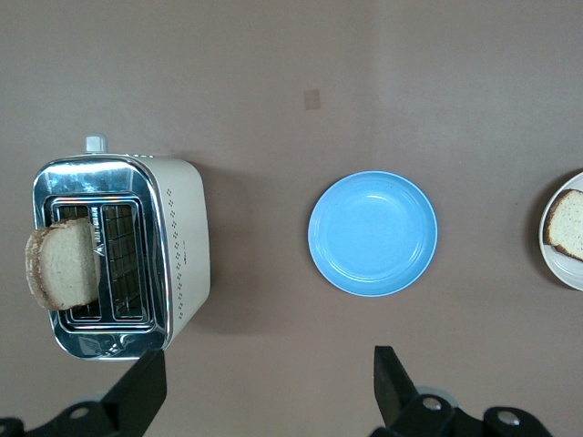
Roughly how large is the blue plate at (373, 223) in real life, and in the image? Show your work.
Actual span ≈ 19.8 cm
Edge pixels: (308, 233), (436, 233)
Span in pixels = 436 - 308 = 128 px
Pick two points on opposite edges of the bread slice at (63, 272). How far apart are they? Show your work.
Actual span ≈ 9.5 cm
Edge pixels: (54, 223), (70, 306)
Span in pixels = √((70 - 54)² + (306 - 223)²) = 85 px
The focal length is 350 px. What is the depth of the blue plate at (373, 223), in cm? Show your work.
Depth = focal length × actual span / span in pixels = 350 × 19.8 / 128 = 54.1 cm
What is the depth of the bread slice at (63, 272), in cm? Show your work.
Depth = focal length × actual span / span in pixels = 350 × 9.5 / 85 = 39.1 cm
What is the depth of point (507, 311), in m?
0.57
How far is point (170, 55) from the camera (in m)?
0.54
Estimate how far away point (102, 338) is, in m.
0.42
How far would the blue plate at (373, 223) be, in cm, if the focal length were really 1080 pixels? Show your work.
Depth = focal length × actual span / span in pixels = 1080 × 19.8 / 128 = 167.1 cm
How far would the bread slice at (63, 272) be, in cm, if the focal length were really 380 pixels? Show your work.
Depth = focal length × actual span / span in pixels = 380 × 9.5 / 85 = 42.5 cm
